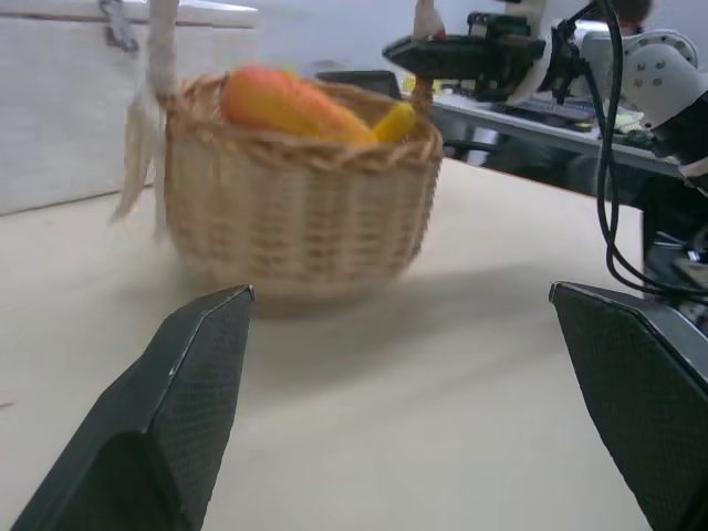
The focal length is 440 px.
In this picture, how far from the camera is the spot at pixel column 685, row 358?
A. 37 mm
B. 62 mm
C. 22 mm
D. 13 mm
B
Has the spot at pixel column 346, row 218 got more than 370 mm of space between it and the camera?
A. Yes
B. No
B
closest to cam between the spot at pixel column 204, row 425 and the spot at pixel column 657, row 50?
A. the spot at pixel column 657, row 50
B. the spot at pixel column 204, row 425
B
The spot at pixel column 490, row 40 — depth?
A. 35 mm
B. 309 mm
C. 72 mm
D. 149 mm
B
Is it more than 100 mm from the camera to the spot at pixel column 664, row 500?
A. Yes
B. No
B
distance the spot at pixel column 204, row 425 and the spot at pixel column 163, row 370
13 mm
Distance from the spot at pixel column 346, row 218 to the spot at pixel column 664, row 500?
A. 217 mm
B. 329 mm
A
